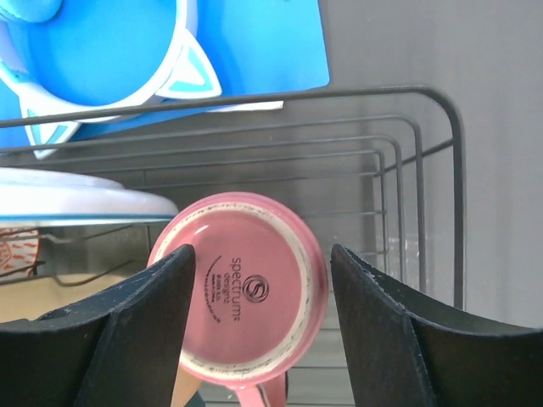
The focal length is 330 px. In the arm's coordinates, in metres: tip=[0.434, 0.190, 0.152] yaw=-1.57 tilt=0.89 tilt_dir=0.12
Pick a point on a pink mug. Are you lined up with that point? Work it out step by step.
Pink mug: pixel (260, 292)
Where the gripper would land, going straight down: (263, 251)
Gap right in the image ≈ 0.001 m
Gap up in the image ≈ -0.017 m
Image right, in the arm's axes = (cos(yaw), sin(yaw)) = (cos(-1.57), sin(-1.57)) = (0.001, -1.000)
Image up, in the arm's axes = (-sin(yaw), cos(yaw)) = (1.000, 0.001)
Move = gap right · image right + gap up · image up = 0.001 · (0.001, -1.000) + (-0.017) · (1.000, 0.001) = (-0.017, -0.001) m
New position = tip + move = (0.434, 0.190) + (-0.017, -0.001) = (0.417, 0.189) m
Distance to move = √((-0.017)² + (-0.001)²) = 0.017 m
Lined up (within 0.02 m)? 0.017 < 0.02, so yes
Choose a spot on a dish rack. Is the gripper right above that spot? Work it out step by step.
Dish rack: pixel (336, 167)
Where the gripper would land, going straight down: (263, 251)
Gap right in the image ≈ 0.040 m
Gap up in the image ≈ 0.053 m
Image right, in the arm's axes = (cos(yaw), sin(yaw)) = (cos(-1.57), sin(-1.57)) = (0.001, -1.000)
Image up, in the arm's axes = (-sin(yaw), cos(yaw)) = (1.000, 0.001)
Move = gap right · image right + gap up · image up = 0.040 · (0.001, -1.000) + 0.053 · (1.000, 0.001) = (0.053, -0.040) m
New position = tip + move = (0.434, 0.190) + (0.053, -0.040) = (0.487, 0.150) m
Distance to move = √(0.053² + (-0.040)²) = 0.066 m
Lined up (within 0.02 m)? 0.066 ≥ 0.02, so no
